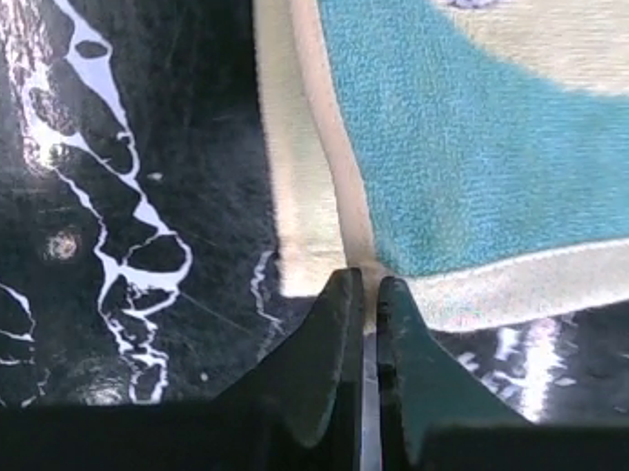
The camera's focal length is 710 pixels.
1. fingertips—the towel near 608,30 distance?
around 105 millimetres
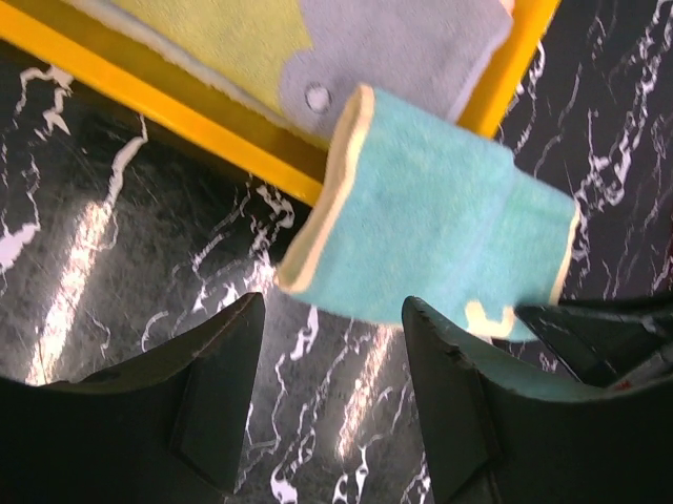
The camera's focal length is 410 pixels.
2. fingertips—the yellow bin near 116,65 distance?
around 150 millimetres
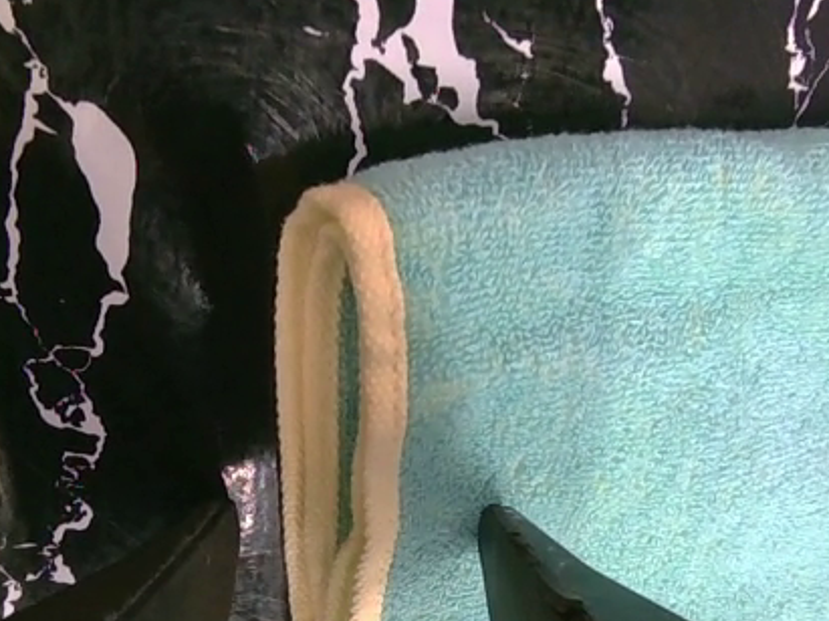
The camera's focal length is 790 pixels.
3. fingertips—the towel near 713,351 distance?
around 77 millimetres
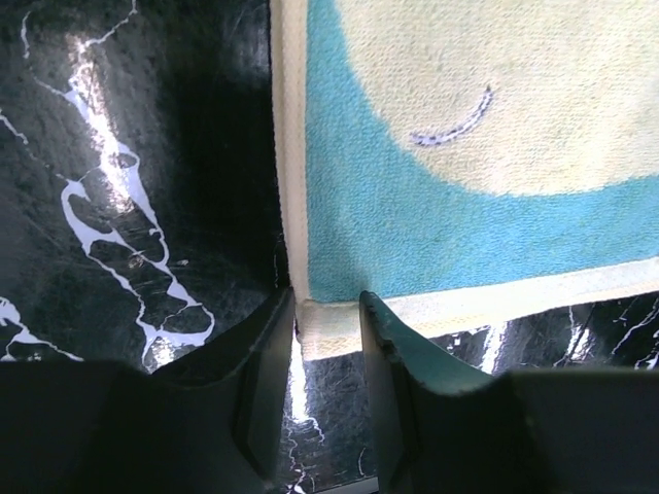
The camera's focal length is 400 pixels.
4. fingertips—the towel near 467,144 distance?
around 74 millimetres
